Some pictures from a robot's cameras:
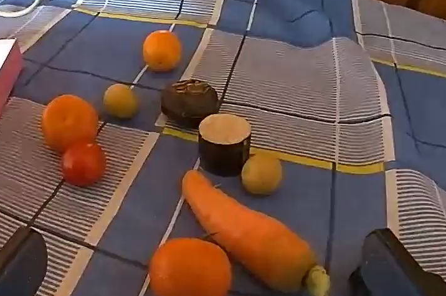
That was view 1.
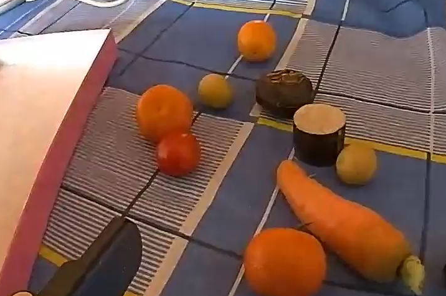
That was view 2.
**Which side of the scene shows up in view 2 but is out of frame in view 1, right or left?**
left

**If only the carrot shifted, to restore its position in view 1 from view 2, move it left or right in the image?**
left

